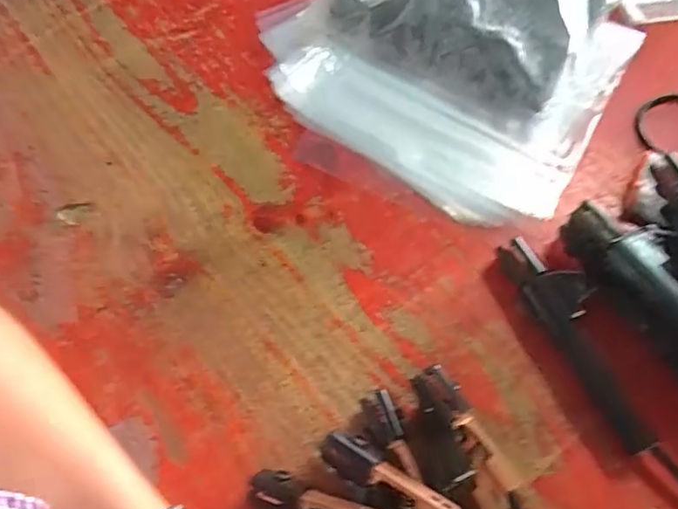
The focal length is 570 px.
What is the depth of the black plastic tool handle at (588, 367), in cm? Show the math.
Edges: (518, 237), (656, 444)
Physical size: about 20.5 cm
Size in the image = sqrt((656 - 518)^2 + (444 - 237)^2) = 249 px
Distance from the camera = focal length * physical size / size in the image = 570 * 20.5 / 249 = 46.9 cm
